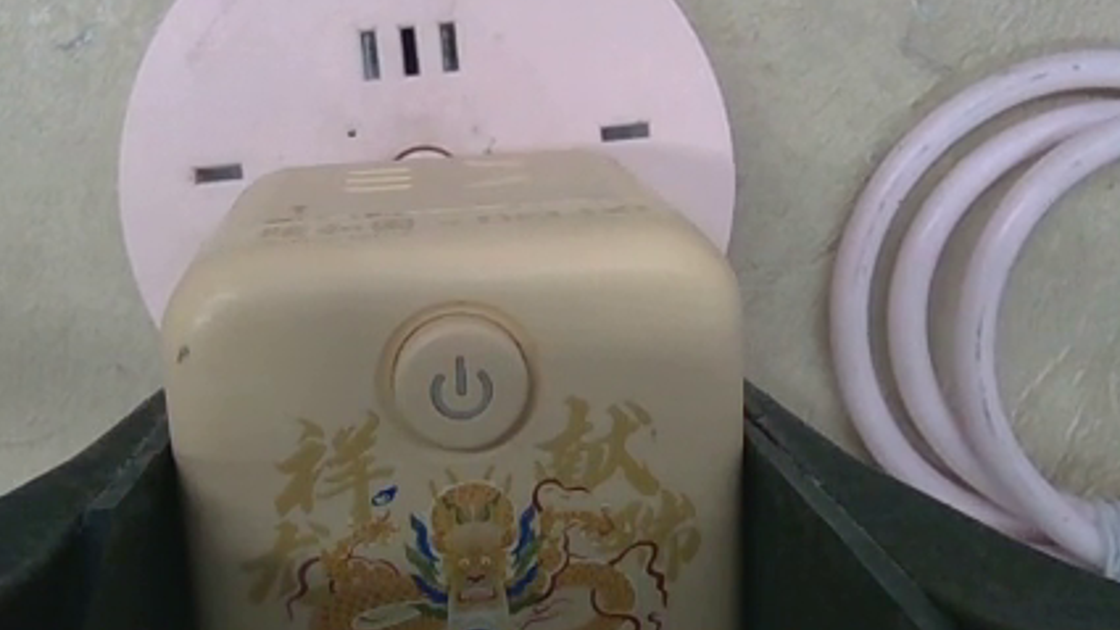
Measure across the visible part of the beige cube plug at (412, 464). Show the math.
True span ≈ 5.5 cm
Endpoints: (183, 483), (742, 437)
Span in pixels = √((742 − 183)² + (483 − 437)²) = 561 px
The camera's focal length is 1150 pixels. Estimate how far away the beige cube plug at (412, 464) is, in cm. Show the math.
Distance from the camera = focal length × true span ÷ span in pixels = 1150 × 5.5 ÷ 561 = 11.3 cm
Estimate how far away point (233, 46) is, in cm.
18.2
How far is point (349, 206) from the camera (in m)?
0.132
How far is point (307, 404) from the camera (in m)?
0.110
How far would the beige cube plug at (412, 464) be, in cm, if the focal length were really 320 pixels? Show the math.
Distance from the camera = focal length × true span ÷ span in pixels = 320 × 5.5 ÷ 561 = 3.1 cm
